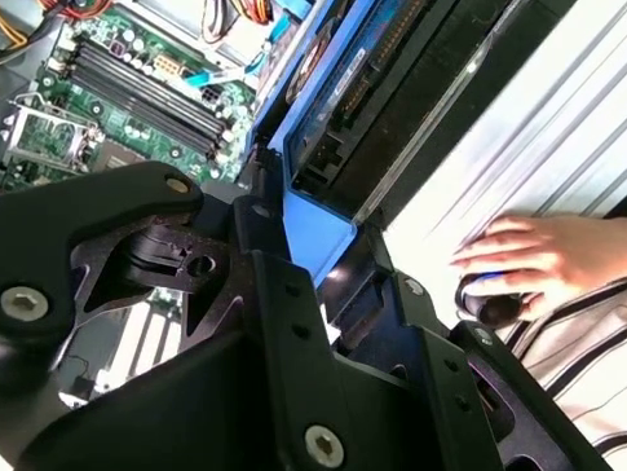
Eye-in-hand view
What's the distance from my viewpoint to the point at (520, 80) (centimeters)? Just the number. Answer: 45.8
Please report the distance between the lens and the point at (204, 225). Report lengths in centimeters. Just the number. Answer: 10.9
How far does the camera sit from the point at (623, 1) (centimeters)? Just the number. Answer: 43.0
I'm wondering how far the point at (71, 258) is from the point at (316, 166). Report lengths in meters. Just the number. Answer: 0.078
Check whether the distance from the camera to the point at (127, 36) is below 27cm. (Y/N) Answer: N.
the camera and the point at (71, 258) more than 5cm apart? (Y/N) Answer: Y.
